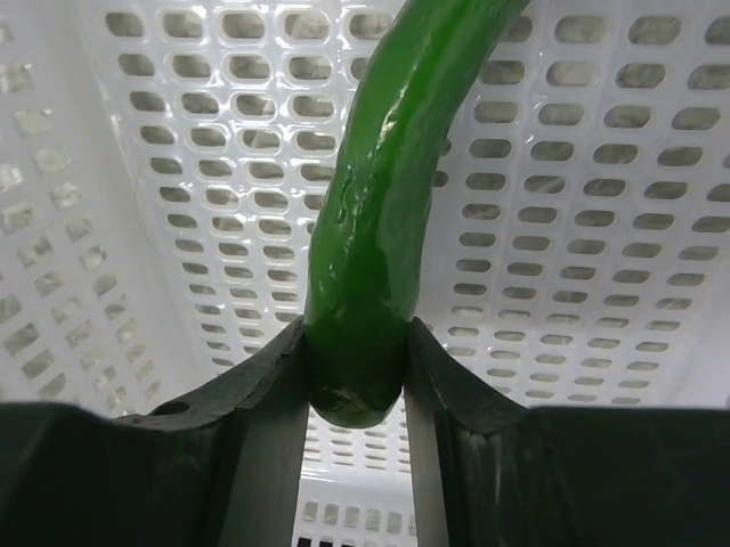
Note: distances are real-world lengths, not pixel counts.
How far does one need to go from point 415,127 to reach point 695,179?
78 mm

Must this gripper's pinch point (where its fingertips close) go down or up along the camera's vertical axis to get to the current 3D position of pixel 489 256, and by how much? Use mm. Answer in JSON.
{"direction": "up", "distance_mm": 23}

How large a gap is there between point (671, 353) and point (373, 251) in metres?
0.116

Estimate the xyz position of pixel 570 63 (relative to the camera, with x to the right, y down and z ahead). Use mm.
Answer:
(46, -49, 104)

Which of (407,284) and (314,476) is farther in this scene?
(314,476)

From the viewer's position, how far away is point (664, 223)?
12.5cm

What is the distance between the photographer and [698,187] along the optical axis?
117mm

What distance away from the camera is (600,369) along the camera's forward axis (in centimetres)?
16.0

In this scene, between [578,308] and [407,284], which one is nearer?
[407,284]

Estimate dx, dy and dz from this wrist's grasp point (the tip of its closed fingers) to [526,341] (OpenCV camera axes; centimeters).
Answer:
(5.9, 0.6, 0.7)

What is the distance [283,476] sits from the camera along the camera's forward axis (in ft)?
0.317

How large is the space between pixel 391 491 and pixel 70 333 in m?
0.164

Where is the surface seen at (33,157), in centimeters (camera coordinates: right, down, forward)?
(-8.7, -2.9, 11.3)

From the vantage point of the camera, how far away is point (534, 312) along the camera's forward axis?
14.9 cm

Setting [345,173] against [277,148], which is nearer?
[345,173]

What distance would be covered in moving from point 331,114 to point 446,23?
4.0 centimetres

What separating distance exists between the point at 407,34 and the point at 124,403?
15.1 cm

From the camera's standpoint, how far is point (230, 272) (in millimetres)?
156

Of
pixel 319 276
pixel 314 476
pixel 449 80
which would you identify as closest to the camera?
pixel 449 80

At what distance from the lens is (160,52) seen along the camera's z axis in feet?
0.377

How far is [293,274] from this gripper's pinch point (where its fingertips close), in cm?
2.8

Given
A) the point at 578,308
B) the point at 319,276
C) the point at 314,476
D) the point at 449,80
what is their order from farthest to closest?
1. the point at 314,476
2. the point at 578,308
3. the point at 319,276
4. the point at 449,80

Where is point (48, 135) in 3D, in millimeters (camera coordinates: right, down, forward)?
(-85, -35, 115)

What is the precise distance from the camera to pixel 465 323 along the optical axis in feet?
0.510

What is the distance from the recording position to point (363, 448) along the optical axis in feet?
0.686

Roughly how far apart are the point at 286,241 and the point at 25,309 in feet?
0.240

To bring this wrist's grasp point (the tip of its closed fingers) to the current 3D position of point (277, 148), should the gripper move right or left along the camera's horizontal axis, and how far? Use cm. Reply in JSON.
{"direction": "left", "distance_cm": 2.2}
